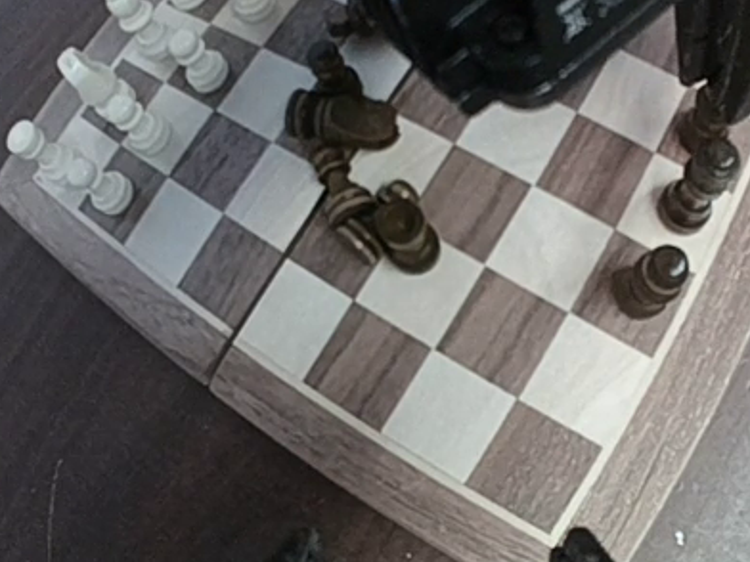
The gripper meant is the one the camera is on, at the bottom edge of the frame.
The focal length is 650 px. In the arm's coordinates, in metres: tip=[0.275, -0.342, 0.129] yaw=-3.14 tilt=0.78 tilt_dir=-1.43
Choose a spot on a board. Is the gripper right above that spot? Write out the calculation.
Board: pixel (481, 396)
Going straight down, the gripper lands at: (481, 508)
Error right in the picture ≈ 0.000 m
Error up in the picture ≈ 0.034 m
Picture right, in the arm's axes = (cos(yaw), sin(yaw)) = (cos(-3.14), sin(-3.14)) = (-1.000, -0.002)
Picture up, in the arm's axes = (-sin(yaw), cos(yaw)) = (0.002, -1.000)
Move = error right · picture right + error up · picture up = 0.000 · (-1.000, -0.002) + 0.034 · (0.002, -1.000) = (0.000, -0.034) m
Goal = tip + move = (0.275, -0.342) + (0.000, -0.034) = (0.275, -0.376) m
Distance to move = √(0.000² + (-0.034)²) = 0.034 m
Lined up (within 0.02 m)? 0.034 ≥ 0.02, so no
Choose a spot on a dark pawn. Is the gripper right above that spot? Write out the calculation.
Dark pawn: pixel (651, 283)
Going straight down, the gripper lands at: (481, 508)
Error right in the picture ≈ 0.047 m
Error up in the picture ≈ 0.059 m
Picture right, in the arm's axes = (cos(yaw), sin(yaw)) = (cos(-3.14), sin(-3.14)) = (-1.000, -0.002)
Picture up, in the arm's axes = (-sin(yaw), cos(yaw)) = (0.002, -1.000)
Move = error right · picture right + error up · picture up = 0.047 · (-1.000, -0.002) + 0.059 · (0.002, -1.000) = (-0.047, -0.059) m
Goal = tip + move = (0.275, -0.342) + (-0.047, -0.059) = (0.228, -0.401) m
Distance to move = √((-0.047)² + (-0.059)²) = 0.075 m
Lined up (within 0.02 m)? 0.075 ≥ 0.02, so no
